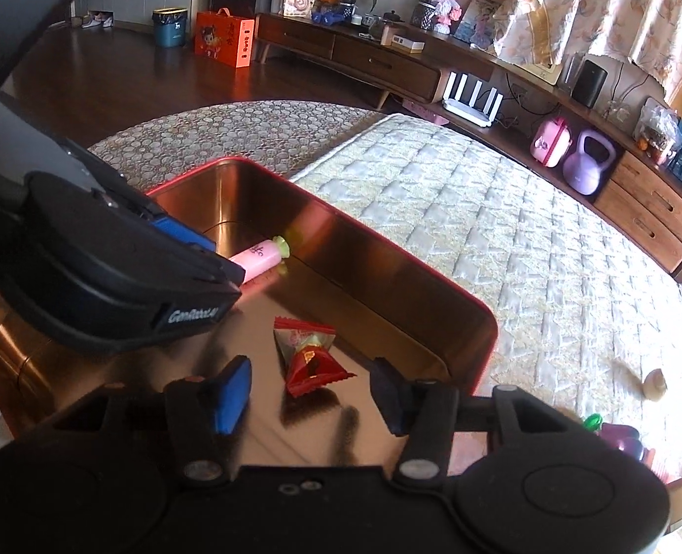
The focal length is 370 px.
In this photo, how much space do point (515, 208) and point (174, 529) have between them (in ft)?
1.35

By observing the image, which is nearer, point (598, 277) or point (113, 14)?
point (598, 277)

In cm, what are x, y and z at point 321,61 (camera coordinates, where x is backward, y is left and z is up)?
(-169.5, 8.5, 113.3)

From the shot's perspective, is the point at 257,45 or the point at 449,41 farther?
the point at 257,45

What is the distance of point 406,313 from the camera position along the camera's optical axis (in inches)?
7.93

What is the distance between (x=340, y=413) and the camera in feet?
0.59

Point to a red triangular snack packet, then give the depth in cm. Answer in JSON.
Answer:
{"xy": [313, 354], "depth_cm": 16.6}

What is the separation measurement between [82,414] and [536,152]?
164.5 centimetres

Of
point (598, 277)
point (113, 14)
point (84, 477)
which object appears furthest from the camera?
point (113, 14)

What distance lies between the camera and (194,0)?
189.8 cm

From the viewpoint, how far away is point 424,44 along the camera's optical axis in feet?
4.78

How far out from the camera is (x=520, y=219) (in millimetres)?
356

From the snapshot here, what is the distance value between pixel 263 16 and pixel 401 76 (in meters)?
0.94

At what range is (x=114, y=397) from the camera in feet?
0.24

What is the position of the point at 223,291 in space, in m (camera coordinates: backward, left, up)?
(-0.109, 0.036, -0.004)

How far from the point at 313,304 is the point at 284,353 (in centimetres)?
4.4

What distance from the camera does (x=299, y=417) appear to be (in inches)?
6.90

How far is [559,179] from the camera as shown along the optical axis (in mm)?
1313
